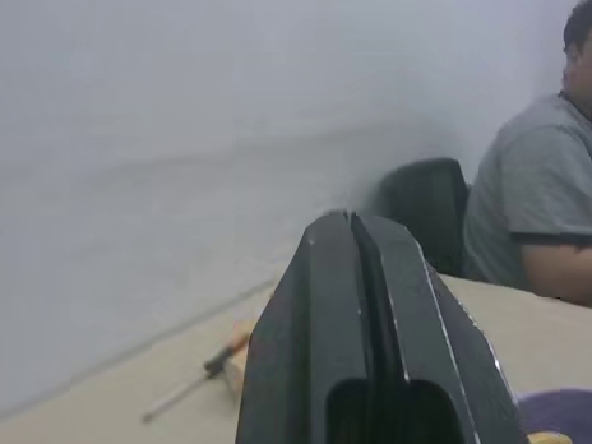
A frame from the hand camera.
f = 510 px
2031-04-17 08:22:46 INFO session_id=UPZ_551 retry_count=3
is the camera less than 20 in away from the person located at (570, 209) no
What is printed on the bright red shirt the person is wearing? The shirt isn't red; it is grey with a dark band on the sleeve, and no print is visible.
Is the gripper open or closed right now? The gripper looks closed, with its two dark fingers together.
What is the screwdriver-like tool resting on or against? It lies on the pale tabletop with its handle by a small light-coloured block.
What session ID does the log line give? UPZ_551
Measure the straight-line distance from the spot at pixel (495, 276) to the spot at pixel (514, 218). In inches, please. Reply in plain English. approx 4.8 in
